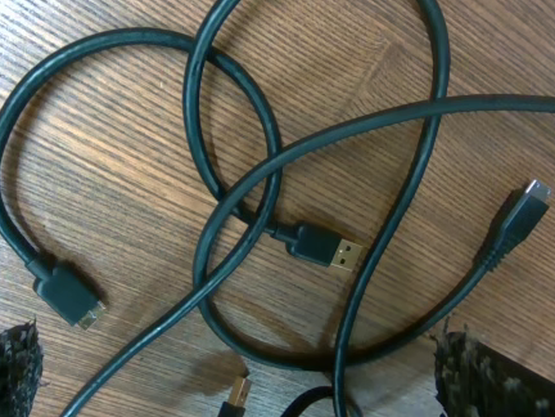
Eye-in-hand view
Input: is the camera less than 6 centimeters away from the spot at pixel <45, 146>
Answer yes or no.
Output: No.
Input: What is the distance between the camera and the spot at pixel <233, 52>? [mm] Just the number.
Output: 147
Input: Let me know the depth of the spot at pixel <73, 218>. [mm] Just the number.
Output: 150
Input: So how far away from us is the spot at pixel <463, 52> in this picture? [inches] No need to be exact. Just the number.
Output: 7
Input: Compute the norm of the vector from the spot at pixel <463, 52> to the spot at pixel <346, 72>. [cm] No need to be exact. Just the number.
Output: 5
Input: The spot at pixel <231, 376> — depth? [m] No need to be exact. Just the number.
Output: 0.19
